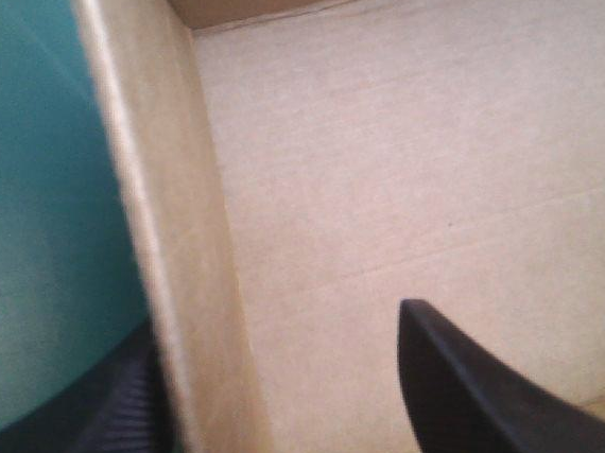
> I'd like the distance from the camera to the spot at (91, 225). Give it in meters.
That's 0.190 m.
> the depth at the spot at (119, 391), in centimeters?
I'd estimate 8.2 cm.
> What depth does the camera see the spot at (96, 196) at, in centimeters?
The spot at (96, 196) sits about 18.9 cm away.
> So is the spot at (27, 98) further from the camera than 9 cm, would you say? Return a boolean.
true
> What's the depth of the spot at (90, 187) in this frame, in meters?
Somewhere near 0.188 m.
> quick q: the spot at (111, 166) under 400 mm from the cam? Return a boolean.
true
